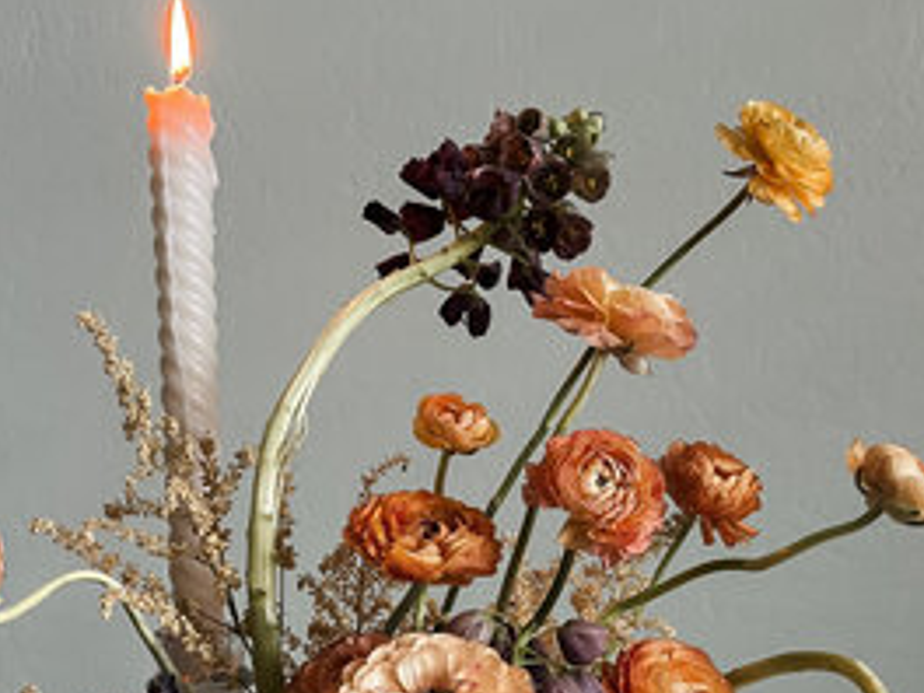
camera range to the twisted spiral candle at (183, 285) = 91 cm
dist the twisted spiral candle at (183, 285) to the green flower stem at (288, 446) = 7 cm
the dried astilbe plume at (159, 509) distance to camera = 87 cm
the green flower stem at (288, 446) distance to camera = 90 cm
